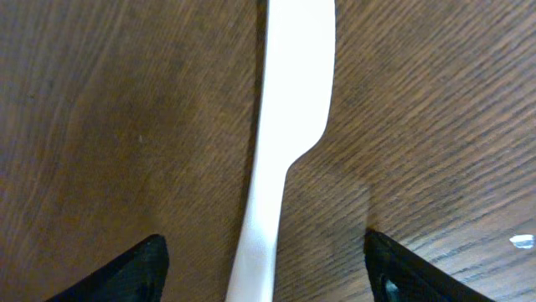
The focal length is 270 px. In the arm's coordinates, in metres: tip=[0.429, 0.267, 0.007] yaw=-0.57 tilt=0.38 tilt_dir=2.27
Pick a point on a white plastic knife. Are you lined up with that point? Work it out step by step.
White plastic knife: at (300, 33)
Spot straight below the gripper: (279, 226)
Offset right in the image ≈ 0.005 m
Offset up in the image ≈ 0.070 m
Image right, in the arm's axes = (cos(yaw), sin(yaw)) = (cos(-0.57), sin(-0.57)) = (0.842, -0.540)
Image up, in the arm's axes = (-sin(yaw), cos(yaw)) = (0.540, 0.842)
Move = offset right × image right + offset up × image up = 0.005 × (0.842, -0.540) + 0.070 × (0.540, 0.842) = (0.042, 0.056) m
Target = tip + move = (0.429, 0.267) + (0.042, 0.056) = (0.471, 0.323) m
Distance to move = √(0.042² + 0.056²) = 0.070 m
Lined up (within 0.02 m)? 0.070 ≥ 0.02, so no
